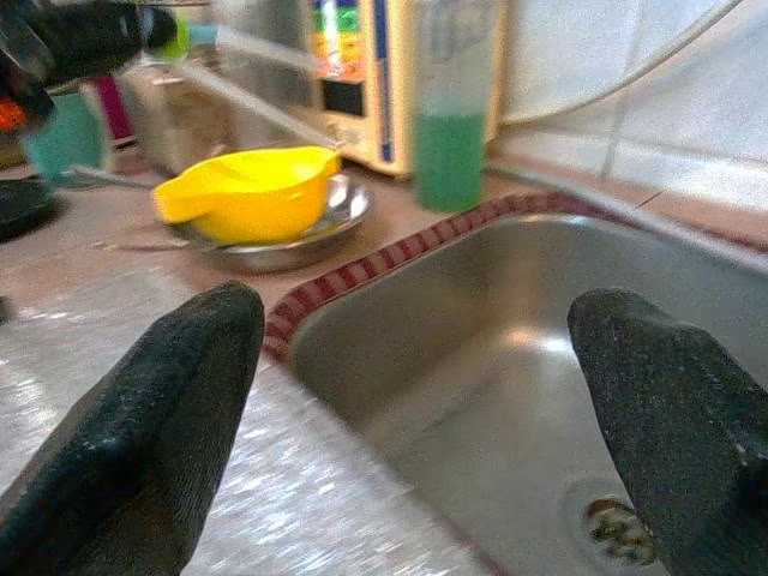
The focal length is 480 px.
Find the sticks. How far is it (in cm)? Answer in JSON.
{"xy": [264, 46], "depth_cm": 44.9}
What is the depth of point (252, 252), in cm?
32.5
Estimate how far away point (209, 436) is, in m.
0.071
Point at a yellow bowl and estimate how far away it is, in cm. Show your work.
Location: (250, 193)
Edge pixels: (155, 204), (326, 191)
Apparent size = sqrt((326 - 155)^2 + (204 - 191)^2) = 171 px
Physical size: about 11.7 cm
Depth = focal length * physical size / apparent size = 480 * 11.7 / 171 = 32.8 cm
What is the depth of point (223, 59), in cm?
46.1
